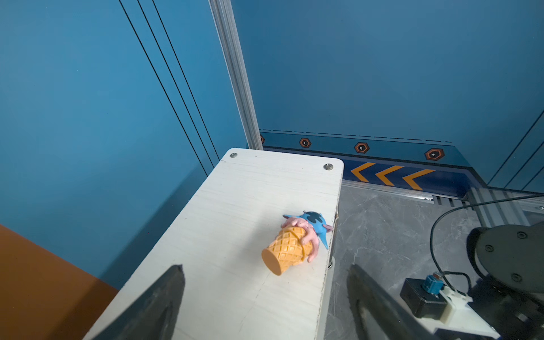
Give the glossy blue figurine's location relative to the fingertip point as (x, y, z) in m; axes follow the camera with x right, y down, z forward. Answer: (0.046, -0.005, 0.087)
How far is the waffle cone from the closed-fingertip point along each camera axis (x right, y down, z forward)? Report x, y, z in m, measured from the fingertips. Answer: (0.016, 0.013, 0.057)
